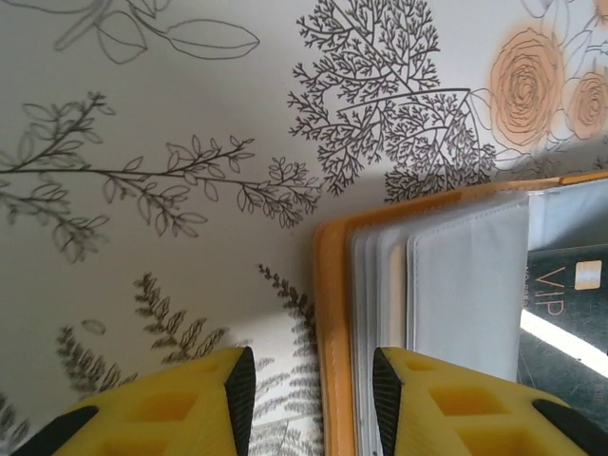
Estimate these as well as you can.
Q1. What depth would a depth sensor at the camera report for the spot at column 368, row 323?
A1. Relative to the camera, the spot at column 368, row 323 sits at a depth of 96mm.

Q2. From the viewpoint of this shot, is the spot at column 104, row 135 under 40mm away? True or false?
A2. False.

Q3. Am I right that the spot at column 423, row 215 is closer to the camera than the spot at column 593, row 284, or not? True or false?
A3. True.

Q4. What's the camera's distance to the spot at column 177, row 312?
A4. The camera sees the spot at column 177, row 312 at a depth of 91mm.

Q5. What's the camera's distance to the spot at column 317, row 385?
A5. The spot at column 317, row 385 is at a depth of 116mm.

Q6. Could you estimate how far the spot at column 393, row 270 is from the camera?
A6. The range from the camera to the spot at column 393, row 270 is 91mm.

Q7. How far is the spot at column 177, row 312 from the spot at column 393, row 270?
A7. A string stretched from the spot at column 177, row 312 to the spot at column 393, row 270 would measure 55mm.

